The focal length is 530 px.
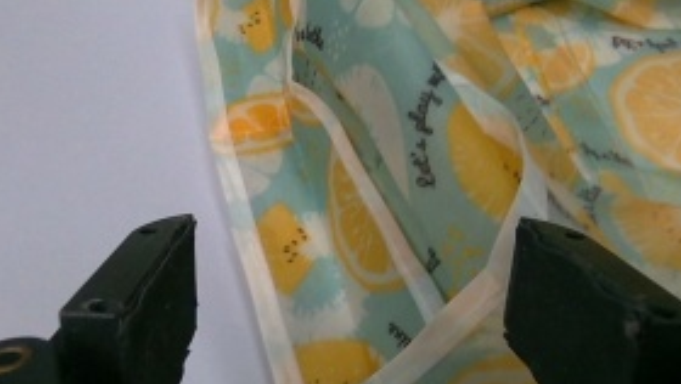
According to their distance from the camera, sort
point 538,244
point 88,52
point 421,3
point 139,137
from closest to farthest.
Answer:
1. point 538,244
2. point 421,3
3. point 139,137
4. point 88,52

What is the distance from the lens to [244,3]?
21.2cm

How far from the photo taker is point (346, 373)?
14.5 centimetres

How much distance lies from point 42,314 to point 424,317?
0.118m

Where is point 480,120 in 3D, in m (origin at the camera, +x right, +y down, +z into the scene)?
(0.033, -0.017, 0.131)

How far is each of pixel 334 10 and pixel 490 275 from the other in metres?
0.086

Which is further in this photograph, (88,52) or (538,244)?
(88,52)

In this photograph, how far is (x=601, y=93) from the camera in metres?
0.197

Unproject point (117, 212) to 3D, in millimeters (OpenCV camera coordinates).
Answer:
(-77, 7, 177)

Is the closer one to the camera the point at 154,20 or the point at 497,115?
the point at 497,115

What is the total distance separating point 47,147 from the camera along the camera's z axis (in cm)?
19.3

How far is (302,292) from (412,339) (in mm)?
38

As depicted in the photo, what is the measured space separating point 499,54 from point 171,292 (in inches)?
4.51

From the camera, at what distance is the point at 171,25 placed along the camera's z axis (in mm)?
223

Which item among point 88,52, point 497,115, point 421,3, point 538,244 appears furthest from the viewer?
point 88,52

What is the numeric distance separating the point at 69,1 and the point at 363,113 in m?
0.172

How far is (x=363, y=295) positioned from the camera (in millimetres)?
150

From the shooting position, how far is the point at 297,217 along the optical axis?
0.171 meters

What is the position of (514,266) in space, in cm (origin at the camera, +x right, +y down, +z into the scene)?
(3.3, 1.4, 10.4)

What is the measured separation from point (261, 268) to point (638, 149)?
13.0 cm

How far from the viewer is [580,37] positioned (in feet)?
0.694

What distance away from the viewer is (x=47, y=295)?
6.36 inches
